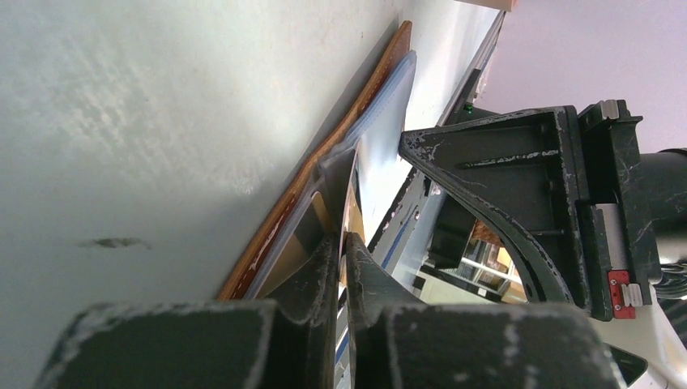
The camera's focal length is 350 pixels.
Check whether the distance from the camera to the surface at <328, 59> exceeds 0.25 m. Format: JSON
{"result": false}
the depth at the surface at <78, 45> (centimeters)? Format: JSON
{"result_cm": 4.8}
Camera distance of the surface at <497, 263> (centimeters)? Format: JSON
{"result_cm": 381.2}
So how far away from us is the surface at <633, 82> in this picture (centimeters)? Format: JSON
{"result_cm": 58.5}
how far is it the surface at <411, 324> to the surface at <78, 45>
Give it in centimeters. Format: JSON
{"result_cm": 5.7}
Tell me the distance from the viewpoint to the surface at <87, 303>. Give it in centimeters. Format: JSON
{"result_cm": 6.3}
